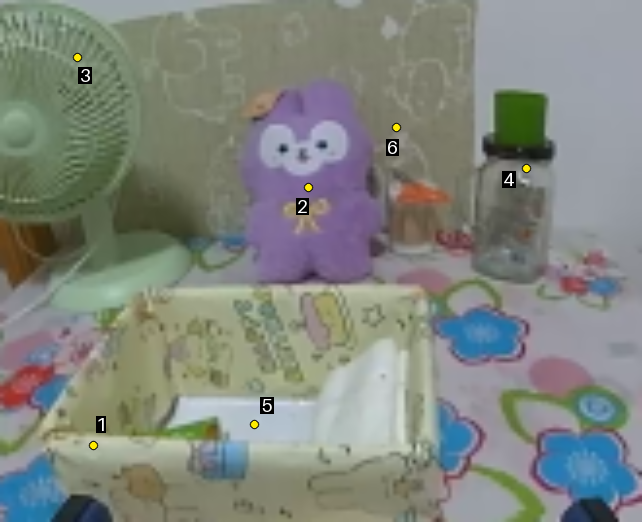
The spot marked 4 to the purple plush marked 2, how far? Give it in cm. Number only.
21.1
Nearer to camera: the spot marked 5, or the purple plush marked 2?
spot marked 5
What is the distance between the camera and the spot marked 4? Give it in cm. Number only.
52.1
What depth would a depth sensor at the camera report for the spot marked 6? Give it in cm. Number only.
65.8
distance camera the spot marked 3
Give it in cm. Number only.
44.5
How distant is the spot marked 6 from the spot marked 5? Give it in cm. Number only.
40.1
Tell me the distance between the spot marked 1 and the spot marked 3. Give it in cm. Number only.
34.2
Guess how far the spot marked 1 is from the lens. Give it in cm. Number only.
24.8
